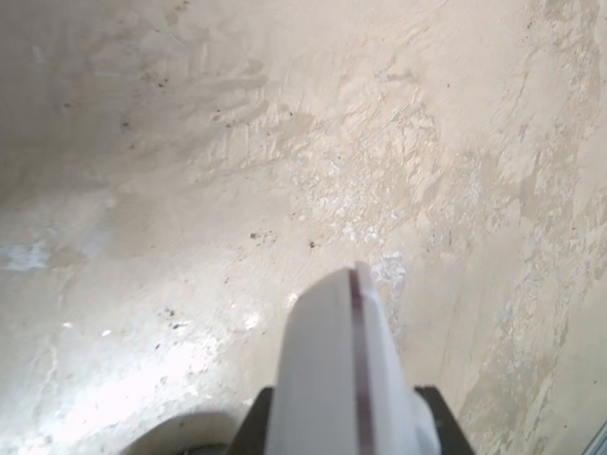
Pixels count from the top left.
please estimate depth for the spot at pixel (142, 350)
roughly 16.1 cm
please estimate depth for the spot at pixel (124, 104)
roughly 13.8 cm
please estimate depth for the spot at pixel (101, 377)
roughly 15.6 cm
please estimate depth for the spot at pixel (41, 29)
roughly 12.3 cm
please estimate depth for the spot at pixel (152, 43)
roughly 13.7 cm
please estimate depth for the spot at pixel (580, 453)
roughly 40.8 cm
